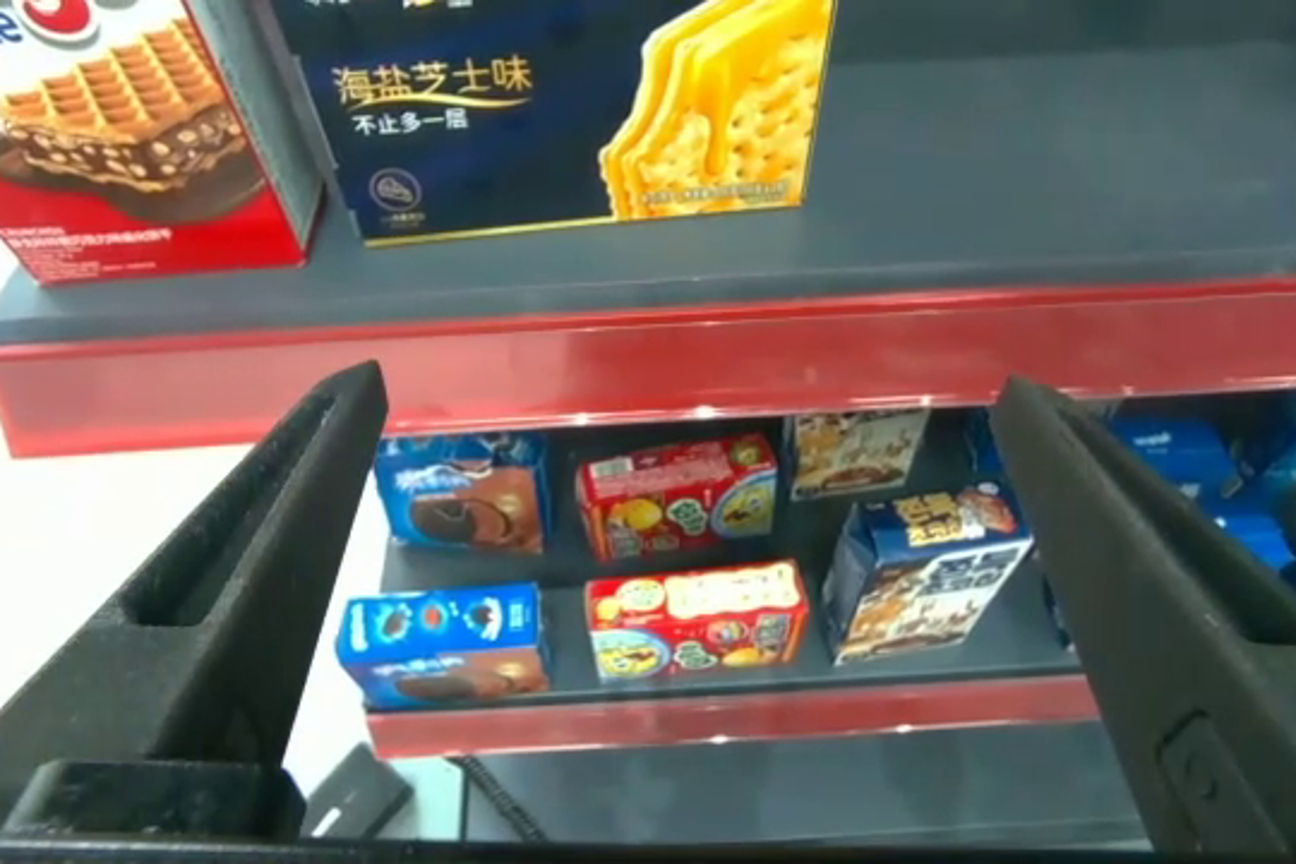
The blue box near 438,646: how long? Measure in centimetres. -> 14 cm
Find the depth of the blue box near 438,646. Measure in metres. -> 0.54 m
